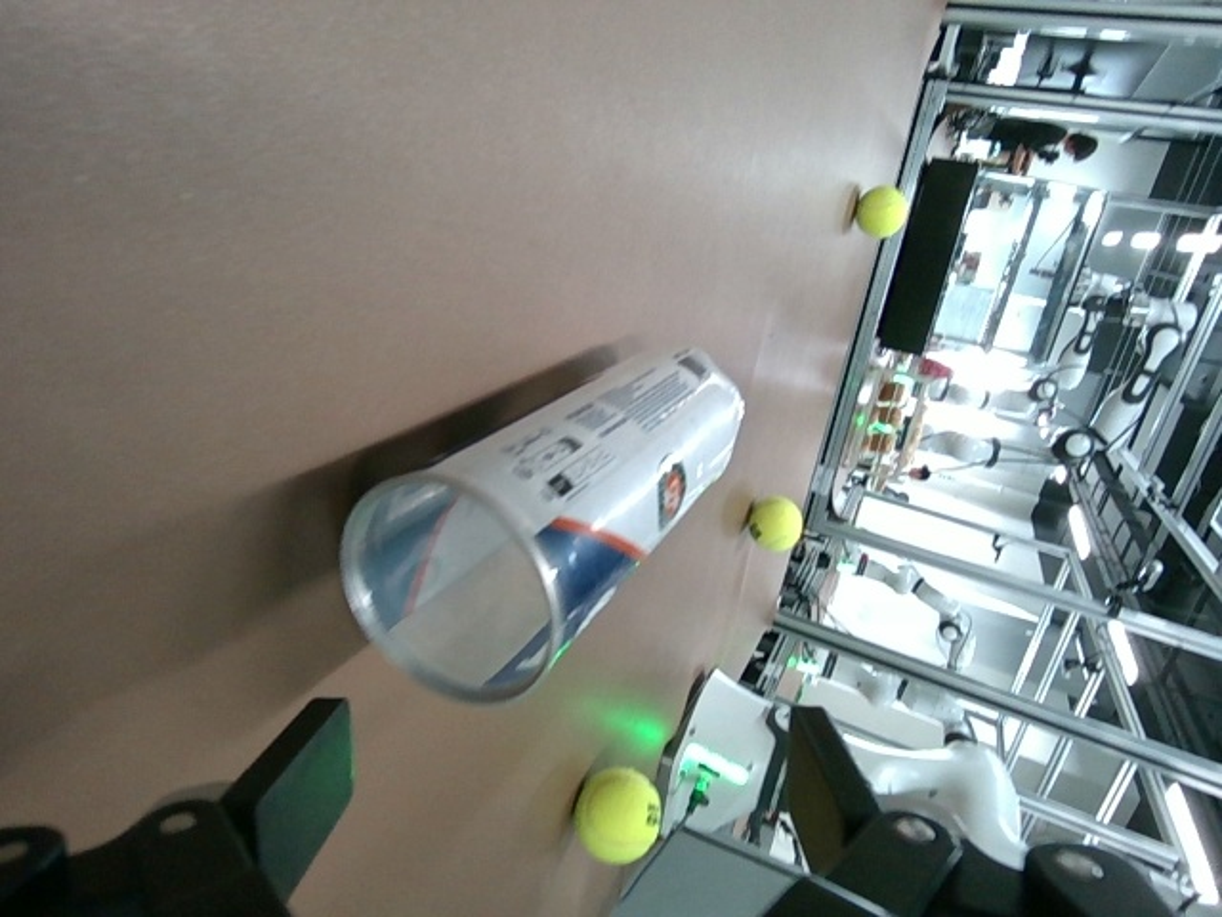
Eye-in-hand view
Operator: Can I get the width of the tennis ball seen at (617, 812)?
(a) 0.01 metres (b) 0.14 metres (c) 0.03 metres (d) 0.06 metres
Robot: d
Operator: In this picture, how far from the camera is the tennis ball seen at (617, 812)?
(a) 0.89 metres (b) 0.33 metres (c) 1.47 metres (d) 0.54 metres
Robot: d
